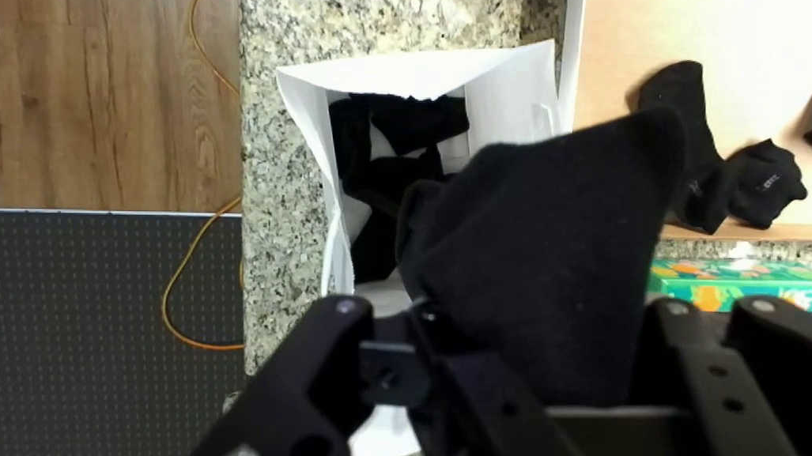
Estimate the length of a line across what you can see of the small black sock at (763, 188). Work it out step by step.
Real size ≈ 9.1 cm
Opposite edges: (748, 146), (774, 218)
Apparent size = √((774 − 748)² + (218 − 146)²) = 77 px
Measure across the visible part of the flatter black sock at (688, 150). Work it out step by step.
Real size ≈ 19.5 cm
Opposite edges: (664, 68), (712, 232)
Apparent size = √((712 − 664)² + (232 − 68)²) = 171 px
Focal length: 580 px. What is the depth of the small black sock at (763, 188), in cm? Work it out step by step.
Distance from the camera = focal length × real size ÷ apparent size = 580 × 9.1 ÷ 77 = 68.5 cm
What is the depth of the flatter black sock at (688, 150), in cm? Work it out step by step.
Distance from the camera = focal length × real size ÷ apparent size = 580 × 19.5 ÷ 171 = 66.1 cm
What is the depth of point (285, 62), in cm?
59.3
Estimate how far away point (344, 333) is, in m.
0.115
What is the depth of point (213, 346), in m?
1.515
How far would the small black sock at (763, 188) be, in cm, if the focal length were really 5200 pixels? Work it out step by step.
Distance from the camera = focal length × real size ÷ apparent size = 5200 × 9.1 ÷ 77 = 614.5 cm
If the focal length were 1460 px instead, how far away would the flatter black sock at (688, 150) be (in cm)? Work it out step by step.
Distance from the camera = focal length × real size ÷ apparent size = 1460 × 19.5 ÷ 171 = 166.5 cm
